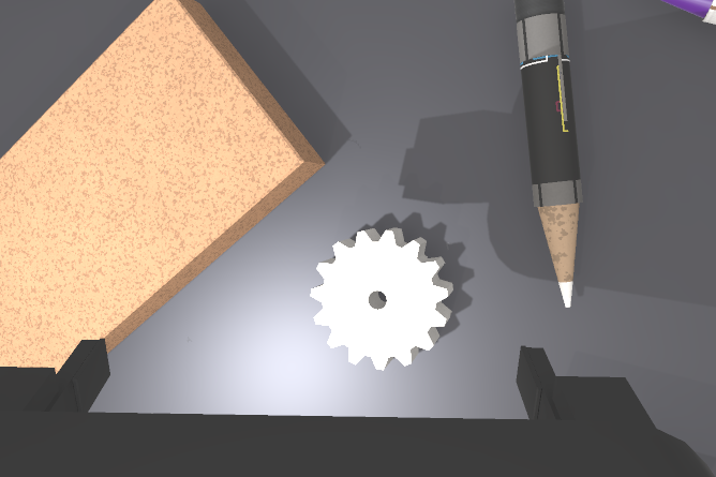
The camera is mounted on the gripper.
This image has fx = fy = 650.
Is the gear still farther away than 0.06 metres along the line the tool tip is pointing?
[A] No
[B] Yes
B
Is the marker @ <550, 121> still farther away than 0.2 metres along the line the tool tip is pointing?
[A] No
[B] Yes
A
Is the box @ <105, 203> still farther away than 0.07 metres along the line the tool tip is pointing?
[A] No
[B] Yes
B
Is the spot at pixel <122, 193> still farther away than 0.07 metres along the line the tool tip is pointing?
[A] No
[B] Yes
B
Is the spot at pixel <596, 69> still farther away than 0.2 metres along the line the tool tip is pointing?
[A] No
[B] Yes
A
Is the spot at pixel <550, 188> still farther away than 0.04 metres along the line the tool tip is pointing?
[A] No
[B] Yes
B
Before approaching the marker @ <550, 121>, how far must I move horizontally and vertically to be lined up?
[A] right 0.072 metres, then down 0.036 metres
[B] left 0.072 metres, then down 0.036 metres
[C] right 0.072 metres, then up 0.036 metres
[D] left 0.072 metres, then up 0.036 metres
C
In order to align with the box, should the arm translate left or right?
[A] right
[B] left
B
